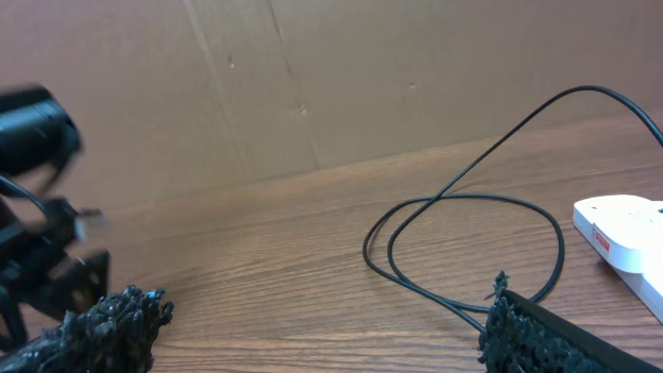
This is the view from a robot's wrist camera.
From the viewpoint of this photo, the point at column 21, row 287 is 0.256 m away.
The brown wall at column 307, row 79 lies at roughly 0.585 m from the camera.
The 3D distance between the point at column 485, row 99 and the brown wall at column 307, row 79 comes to 0.293 m.
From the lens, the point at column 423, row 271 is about 0.353 m away.
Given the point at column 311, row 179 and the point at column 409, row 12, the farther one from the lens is the point at column 311, row 179.
